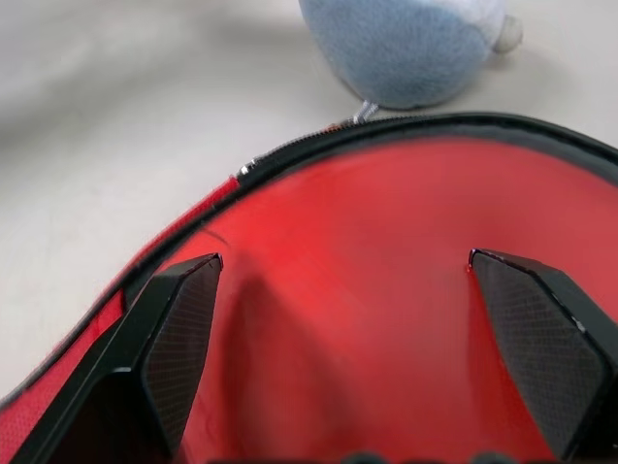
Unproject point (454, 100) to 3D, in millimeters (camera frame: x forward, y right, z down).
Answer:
(166, 63, -57)

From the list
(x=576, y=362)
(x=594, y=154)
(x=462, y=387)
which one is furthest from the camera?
(x=594, y=154)

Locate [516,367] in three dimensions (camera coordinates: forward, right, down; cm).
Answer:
(8.0, 4.4, 2.9)

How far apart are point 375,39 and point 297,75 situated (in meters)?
0.057

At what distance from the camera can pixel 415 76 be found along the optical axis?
152 mm

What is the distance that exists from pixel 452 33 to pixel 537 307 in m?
0.111

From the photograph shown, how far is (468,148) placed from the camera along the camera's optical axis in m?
0.132

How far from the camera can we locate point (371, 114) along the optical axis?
17.0cm

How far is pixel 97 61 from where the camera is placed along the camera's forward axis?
0.233 meters

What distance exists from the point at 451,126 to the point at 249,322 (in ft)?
0.323

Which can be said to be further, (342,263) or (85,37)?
(85,37)

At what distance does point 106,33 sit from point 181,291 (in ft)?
0.825

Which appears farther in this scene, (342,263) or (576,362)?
(342,263)

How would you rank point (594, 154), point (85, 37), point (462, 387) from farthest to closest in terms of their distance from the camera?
point (85, 37), point (594, 154), point (462, 387)

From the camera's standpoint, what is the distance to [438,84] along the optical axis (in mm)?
156

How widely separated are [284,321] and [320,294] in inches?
0.49

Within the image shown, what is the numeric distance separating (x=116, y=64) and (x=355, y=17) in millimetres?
160

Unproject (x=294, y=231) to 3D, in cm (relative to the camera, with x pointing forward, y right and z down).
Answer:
(12.1, -0.5, 0.0)

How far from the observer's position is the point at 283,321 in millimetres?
105

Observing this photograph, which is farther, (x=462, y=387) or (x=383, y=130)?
(x=383, y=130)

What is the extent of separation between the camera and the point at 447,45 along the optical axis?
14.4 cm

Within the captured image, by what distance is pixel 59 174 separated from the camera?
0.597ft

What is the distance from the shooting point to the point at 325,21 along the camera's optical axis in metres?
0.149
